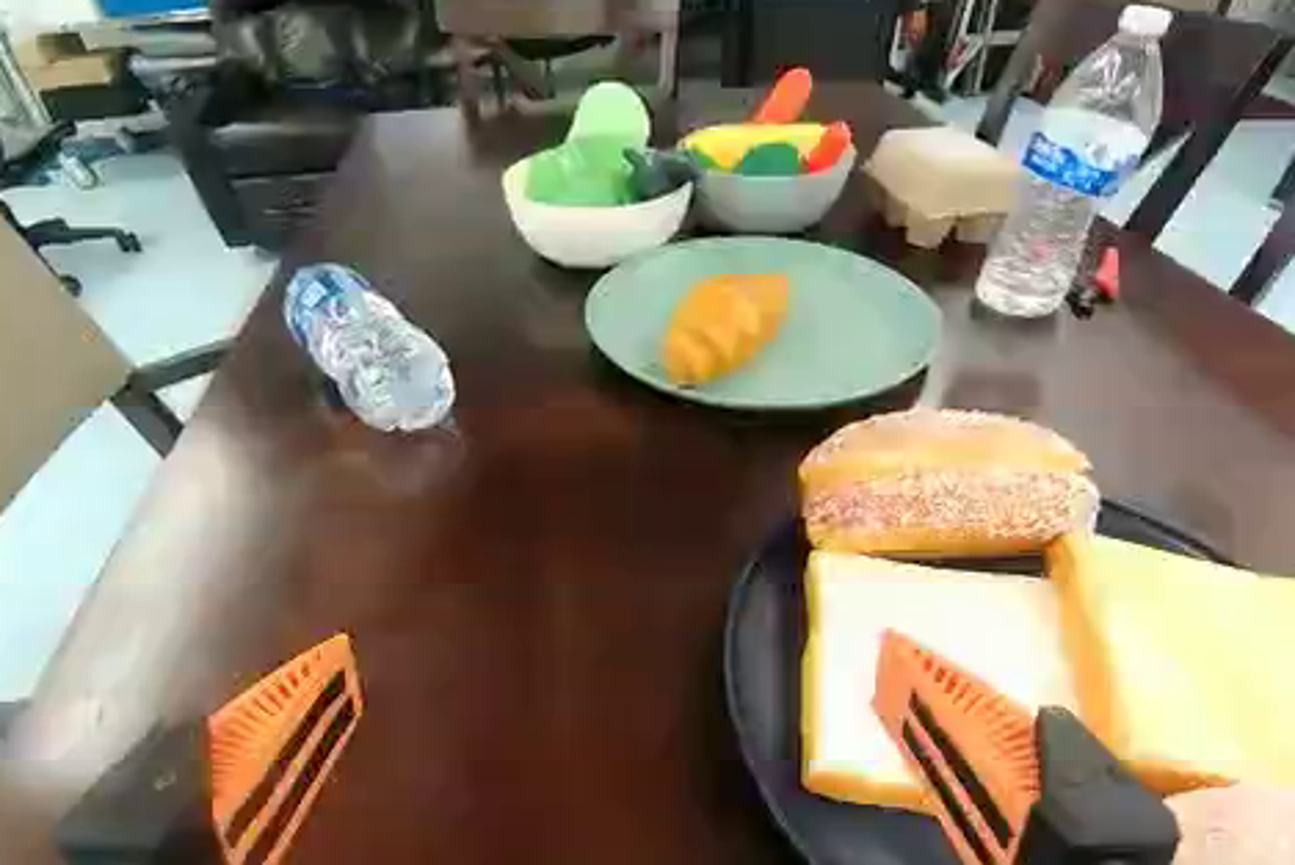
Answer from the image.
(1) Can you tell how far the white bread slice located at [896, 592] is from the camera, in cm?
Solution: ~27.9 centimetres
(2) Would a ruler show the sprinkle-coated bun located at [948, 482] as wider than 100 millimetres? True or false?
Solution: false
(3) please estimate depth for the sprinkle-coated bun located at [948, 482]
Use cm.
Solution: ~27.7 centimetres
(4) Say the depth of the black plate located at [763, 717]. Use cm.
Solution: ~25.7 centimetres
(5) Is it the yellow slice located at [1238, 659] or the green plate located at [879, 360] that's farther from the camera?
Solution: the green plate
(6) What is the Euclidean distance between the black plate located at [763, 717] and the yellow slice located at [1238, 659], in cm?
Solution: ~17.2 centimetres
